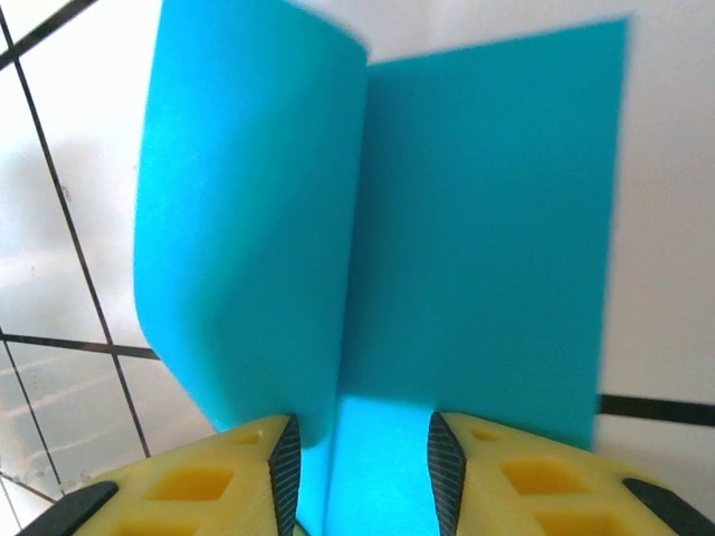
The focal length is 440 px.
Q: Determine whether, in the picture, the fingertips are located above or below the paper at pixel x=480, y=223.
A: below
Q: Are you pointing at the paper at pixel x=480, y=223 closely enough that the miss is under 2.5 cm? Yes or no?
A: no
